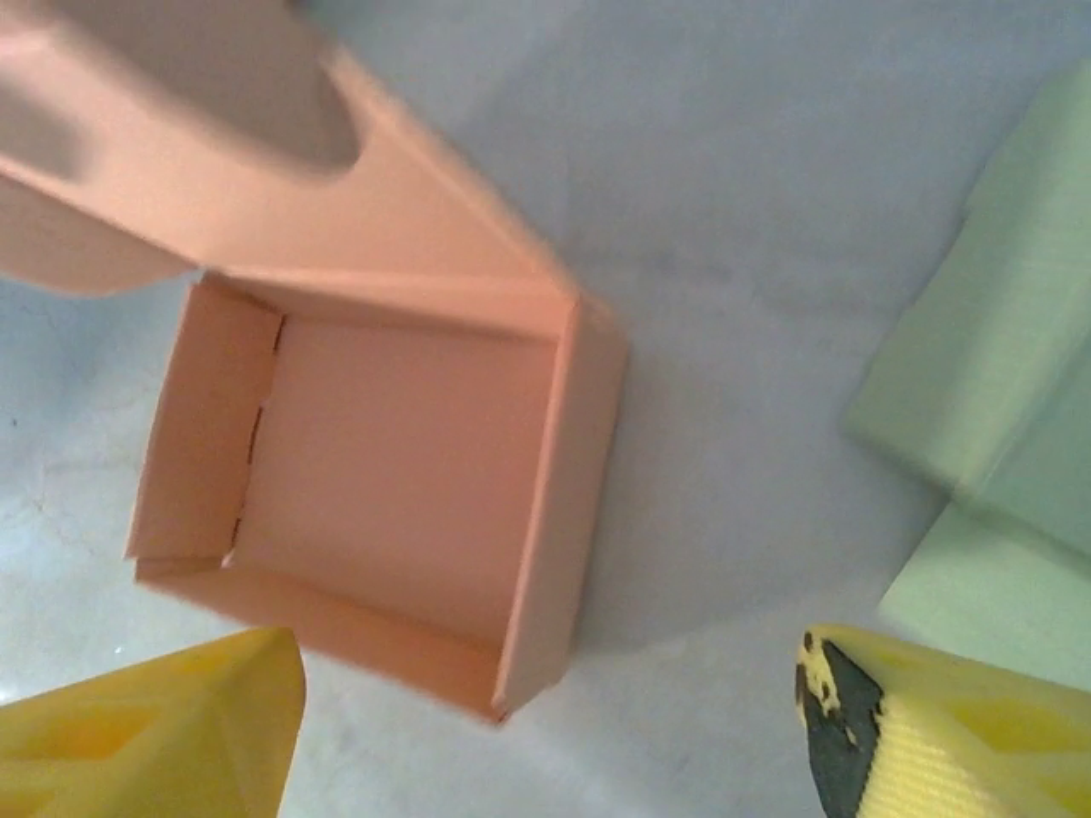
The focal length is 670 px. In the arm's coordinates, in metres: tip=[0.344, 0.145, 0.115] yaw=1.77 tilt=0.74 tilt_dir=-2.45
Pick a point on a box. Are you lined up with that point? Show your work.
Box: pixel (384, 418)
Spot straight below the gripper: (695, 597)
Offset right in the picture: about -0.109 m
Offset up in the picture: about 0.059 m
Picture right, in the arm's axes = (cos(yaw), sin(yaw)) = (cos(1.77), sin(1.77)) = (-0.198, 0.980)
Picture up, in the arm's axes = (-sin(yaw), cos(yaw)) = (-0.980, -0.198)
Move = offset right * picture right + offset up * picture up = -0.109 * (-0.198, 0.980) + 0.059 * (-0.980, -0.198) = (-0.036, -0.119) m
Target = tip + move = (0.344, 0.145) + (-0.036, -0.119) = (0.308, 0.026) m
Length of the move = sqrt((-0.036)^2 + (-0.119)^2) = 0.124 m
Lined up (within 0.02 m)? 0.124 >= 0.02, so no
